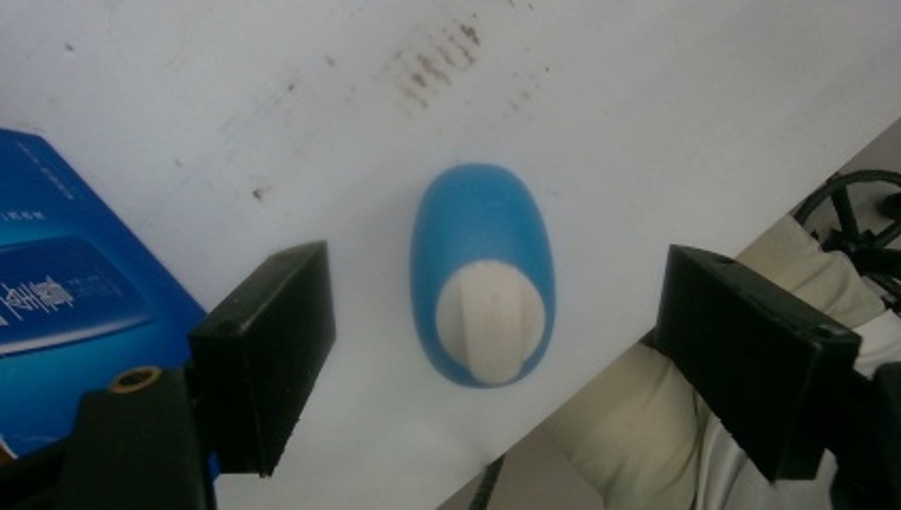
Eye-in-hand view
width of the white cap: 33 mm.
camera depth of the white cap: 130 mm.
